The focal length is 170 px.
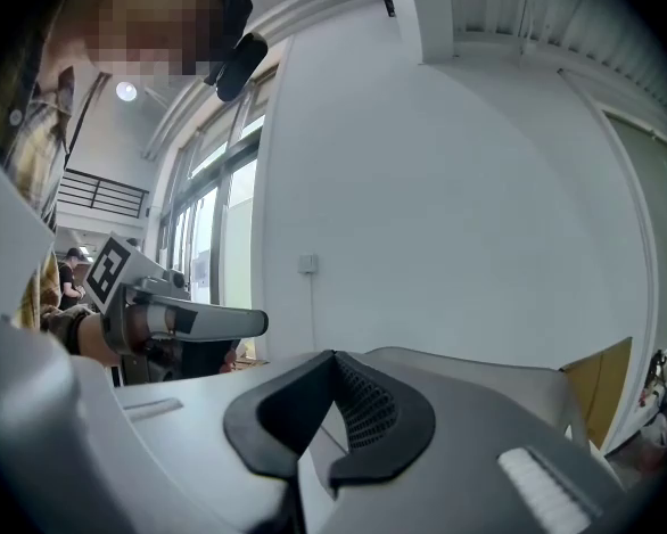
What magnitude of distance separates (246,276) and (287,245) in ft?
2.730

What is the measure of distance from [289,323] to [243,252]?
100.6 centimetres

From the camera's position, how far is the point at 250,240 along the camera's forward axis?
91.7 centimetres

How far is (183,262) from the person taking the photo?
1.973 meters

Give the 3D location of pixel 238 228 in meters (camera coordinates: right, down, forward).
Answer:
(-0.924, -0.375, 1.535)

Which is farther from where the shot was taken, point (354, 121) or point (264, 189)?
point (264, 189)

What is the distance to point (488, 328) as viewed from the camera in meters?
0.459

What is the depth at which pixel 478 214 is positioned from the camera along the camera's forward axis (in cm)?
50.0

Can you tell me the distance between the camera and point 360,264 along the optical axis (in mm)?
677

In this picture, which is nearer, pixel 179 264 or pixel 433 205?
pixel 433 205

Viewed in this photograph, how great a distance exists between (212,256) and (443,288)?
1.947 m

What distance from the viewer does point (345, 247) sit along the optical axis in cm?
71.0

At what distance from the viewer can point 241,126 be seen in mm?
1781

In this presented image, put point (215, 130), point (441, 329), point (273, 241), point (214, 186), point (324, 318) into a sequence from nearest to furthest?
point (441, 329)
point (324, 318)
point (273, 241)
point (214, 186)
point (215, 130)

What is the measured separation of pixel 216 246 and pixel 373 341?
1.748m

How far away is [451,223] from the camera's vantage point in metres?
0.543

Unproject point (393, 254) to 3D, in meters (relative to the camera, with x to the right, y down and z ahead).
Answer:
(0.225, -0.047, 0.626)

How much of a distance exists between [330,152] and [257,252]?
64.9cm

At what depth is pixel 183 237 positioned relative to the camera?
2027mm

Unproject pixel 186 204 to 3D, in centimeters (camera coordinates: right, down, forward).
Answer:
(-236.7, -99.8, 218.4)

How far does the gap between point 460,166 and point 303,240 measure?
74.8 cm

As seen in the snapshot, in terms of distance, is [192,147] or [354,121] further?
[192,147]

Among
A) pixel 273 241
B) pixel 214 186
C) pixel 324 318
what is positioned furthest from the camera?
pixel 214 186
